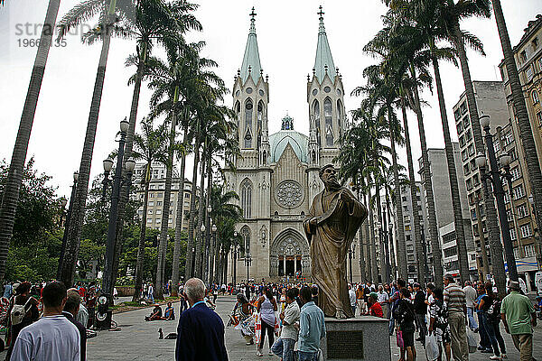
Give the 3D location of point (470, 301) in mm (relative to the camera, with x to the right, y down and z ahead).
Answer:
(6215, 3791, 11477)

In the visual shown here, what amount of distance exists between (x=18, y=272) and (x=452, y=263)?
50.7 m

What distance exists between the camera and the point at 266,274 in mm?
54906

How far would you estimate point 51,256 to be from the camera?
39.5 m

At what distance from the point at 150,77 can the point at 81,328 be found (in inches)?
896

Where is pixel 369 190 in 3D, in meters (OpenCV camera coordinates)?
(8.88, 0.94, 33.31)

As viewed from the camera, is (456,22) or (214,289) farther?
(214,289)

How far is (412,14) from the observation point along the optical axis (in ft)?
58.5

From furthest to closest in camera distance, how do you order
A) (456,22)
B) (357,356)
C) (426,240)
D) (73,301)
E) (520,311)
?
(426,240)
(456,22)
(520,311)
(357,356)
(73,301)

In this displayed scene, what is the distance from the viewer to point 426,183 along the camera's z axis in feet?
66.1

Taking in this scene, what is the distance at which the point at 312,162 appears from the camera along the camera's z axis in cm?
6122

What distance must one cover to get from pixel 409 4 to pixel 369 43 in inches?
230

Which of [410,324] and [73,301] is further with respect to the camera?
[410,324]

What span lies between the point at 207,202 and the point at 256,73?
40008 mm

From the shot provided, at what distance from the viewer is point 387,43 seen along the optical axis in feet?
70.0

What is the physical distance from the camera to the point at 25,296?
766 cm

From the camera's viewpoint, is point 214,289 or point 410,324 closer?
point 410,324

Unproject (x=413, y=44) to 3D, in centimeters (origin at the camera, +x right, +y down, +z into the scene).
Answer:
(766, -732, 1981)

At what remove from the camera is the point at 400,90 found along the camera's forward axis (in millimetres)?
22172

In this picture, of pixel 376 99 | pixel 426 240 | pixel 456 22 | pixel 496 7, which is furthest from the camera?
pixel 426 240

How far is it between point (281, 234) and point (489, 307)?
51157mm

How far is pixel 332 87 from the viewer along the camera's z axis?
211 ft

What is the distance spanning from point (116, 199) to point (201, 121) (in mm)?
15944
